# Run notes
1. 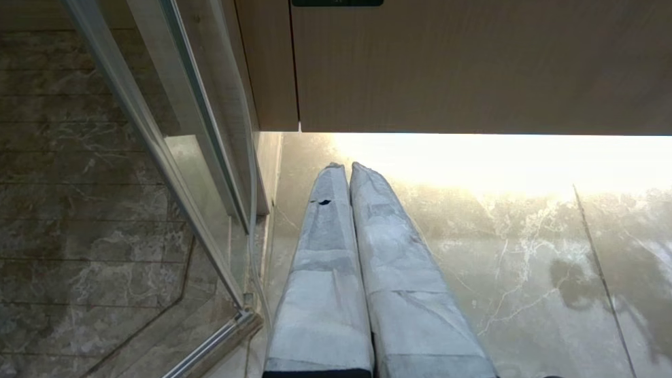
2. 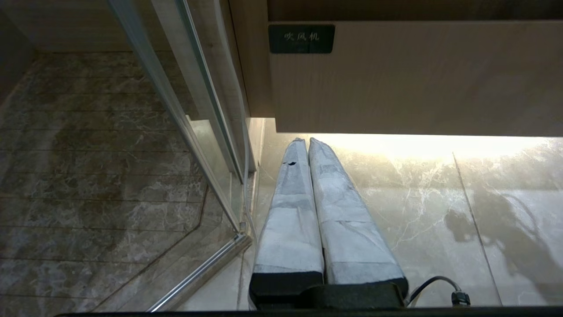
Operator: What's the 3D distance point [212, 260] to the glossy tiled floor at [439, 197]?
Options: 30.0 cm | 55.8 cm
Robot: 55.8 cm
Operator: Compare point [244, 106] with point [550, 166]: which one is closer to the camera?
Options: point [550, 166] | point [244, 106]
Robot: point [244, 106]
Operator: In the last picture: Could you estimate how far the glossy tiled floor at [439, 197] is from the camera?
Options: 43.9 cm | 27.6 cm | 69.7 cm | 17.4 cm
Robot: 69.7 cm
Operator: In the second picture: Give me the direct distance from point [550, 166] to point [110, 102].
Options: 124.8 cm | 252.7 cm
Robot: 124.8 cm
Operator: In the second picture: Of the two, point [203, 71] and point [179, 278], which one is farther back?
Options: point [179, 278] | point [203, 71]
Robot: point [179, 278]
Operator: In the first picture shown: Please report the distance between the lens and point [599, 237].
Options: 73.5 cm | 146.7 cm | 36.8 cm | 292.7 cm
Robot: 73.5 cm
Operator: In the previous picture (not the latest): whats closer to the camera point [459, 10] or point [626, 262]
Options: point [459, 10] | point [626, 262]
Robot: point [459, 10]
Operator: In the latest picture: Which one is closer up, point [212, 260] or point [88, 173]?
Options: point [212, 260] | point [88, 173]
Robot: point [212, 260]
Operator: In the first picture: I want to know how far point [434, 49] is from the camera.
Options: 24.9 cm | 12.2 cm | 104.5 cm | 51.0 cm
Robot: 51.0 cm
